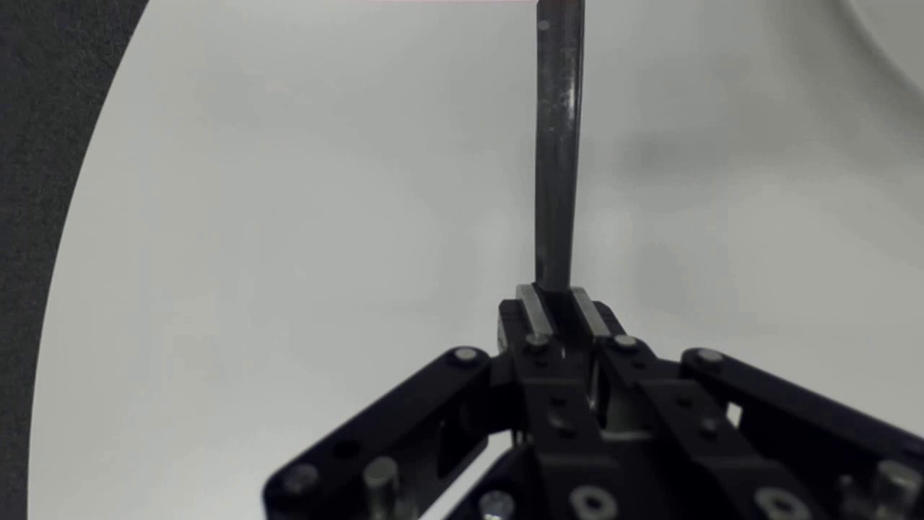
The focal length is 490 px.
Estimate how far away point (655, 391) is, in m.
0.10
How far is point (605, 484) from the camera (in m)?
0.07
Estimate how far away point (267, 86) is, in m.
0.27
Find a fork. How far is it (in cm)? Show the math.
Pixel: (558, 145)
Endpoints: (536, 146), (578, 146)
Size in pixels = 578 - 536 = 42 px
Real size ≈ 1.3 cm
Distance from the camera = focal length * real size / size in pixels = 490 * 1.3 / 42 = 15.2 cm
